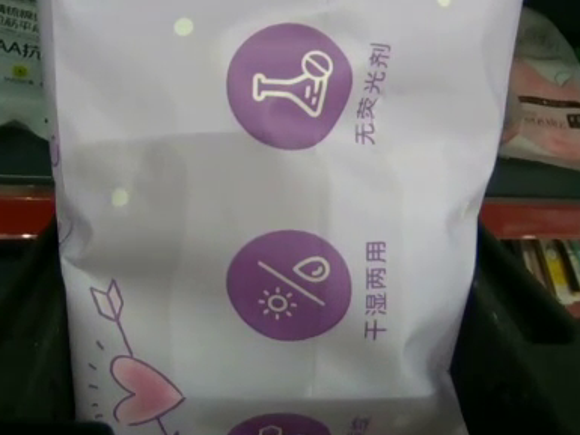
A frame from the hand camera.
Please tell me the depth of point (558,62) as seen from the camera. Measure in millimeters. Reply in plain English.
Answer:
502 millimeters.
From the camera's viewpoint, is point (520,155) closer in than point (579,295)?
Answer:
yep
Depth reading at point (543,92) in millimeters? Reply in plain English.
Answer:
477 millimeters or so.
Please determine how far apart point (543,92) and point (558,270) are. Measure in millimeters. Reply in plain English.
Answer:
Straight line: 571 millimeters.
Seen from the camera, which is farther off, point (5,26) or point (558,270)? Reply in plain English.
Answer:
Point (558,270) is further away.
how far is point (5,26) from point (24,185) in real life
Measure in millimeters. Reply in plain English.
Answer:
It's about 110 millimeters.
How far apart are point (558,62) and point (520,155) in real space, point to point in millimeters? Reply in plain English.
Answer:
About 108 millimeters.
